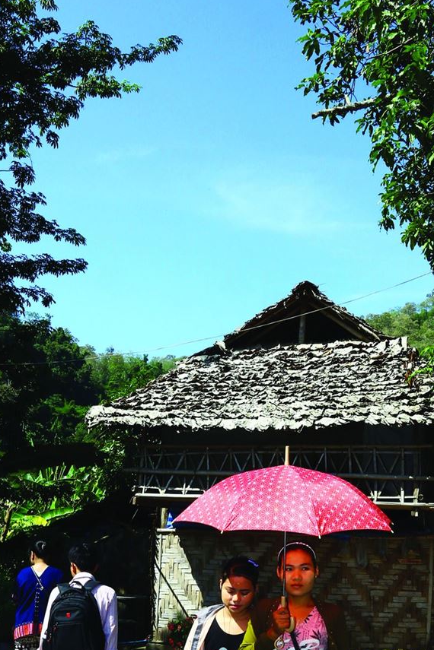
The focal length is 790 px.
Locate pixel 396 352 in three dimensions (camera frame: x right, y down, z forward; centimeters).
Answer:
(343, 55, 1522)

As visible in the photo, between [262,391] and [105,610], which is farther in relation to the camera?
[262,391]

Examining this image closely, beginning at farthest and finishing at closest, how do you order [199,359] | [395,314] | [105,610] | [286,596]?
1. [395,314]
2. [199,359]
3. [105,610]
4. [286,596]

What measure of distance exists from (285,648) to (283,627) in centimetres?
12

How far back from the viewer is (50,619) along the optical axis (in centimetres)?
628

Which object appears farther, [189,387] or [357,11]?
[189,387]

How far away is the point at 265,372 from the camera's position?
15.6m

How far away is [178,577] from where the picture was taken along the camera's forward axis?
14.4 metres

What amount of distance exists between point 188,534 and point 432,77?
8690mm

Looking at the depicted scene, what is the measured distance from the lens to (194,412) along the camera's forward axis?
14317 millimetres

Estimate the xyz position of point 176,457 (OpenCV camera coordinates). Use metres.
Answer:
(-0.76, 2.49, 14.65)

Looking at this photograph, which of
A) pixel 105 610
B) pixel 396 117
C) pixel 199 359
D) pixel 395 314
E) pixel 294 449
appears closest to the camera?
pixel 105 610

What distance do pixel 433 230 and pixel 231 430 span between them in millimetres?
5433

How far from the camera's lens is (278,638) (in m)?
4.43

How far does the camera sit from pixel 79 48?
586 inches

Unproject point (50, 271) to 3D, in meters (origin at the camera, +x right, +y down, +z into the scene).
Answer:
(-3.02, -0.93, 14.69)

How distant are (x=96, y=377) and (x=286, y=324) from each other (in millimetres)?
37393

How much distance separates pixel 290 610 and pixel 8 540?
14008 millimetres

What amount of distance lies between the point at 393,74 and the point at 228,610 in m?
8.07

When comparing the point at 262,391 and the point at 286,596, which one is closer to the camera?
the point at 286,596

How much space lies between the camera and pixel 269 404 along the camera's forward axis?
46.3 ft

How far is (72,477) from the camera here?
19.8 meters

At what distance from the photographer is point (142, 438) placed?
49.1 ft
